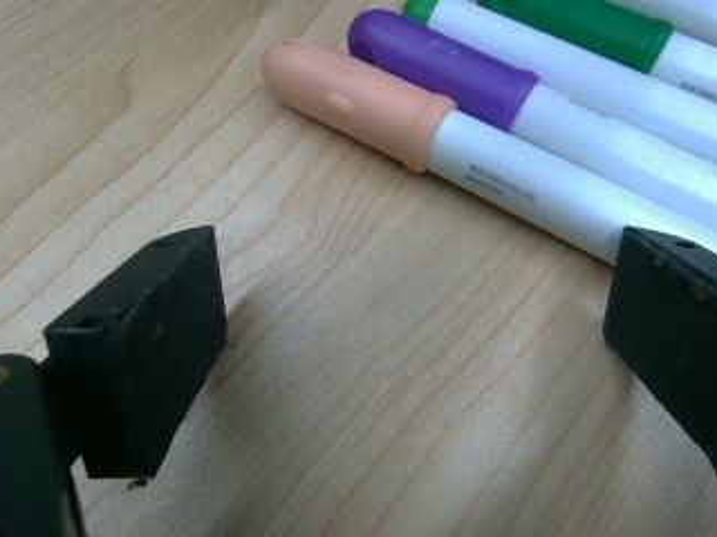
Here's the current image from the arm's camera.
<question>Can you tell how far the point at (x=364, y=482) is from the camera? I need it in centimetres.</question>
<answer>Roughly 8.9 cm</answer>
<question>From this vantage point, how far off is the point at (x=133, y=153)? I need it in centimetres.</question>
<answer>Roughly 12.2 cm</answer>
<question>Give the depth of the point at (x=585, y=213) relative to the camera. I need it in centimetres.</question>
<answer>Roughly 9.5 cm</answer>
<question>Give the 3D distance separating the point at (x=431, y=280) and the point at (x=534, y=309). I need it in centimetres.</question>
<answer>Roughly 2.3 cm</answer>
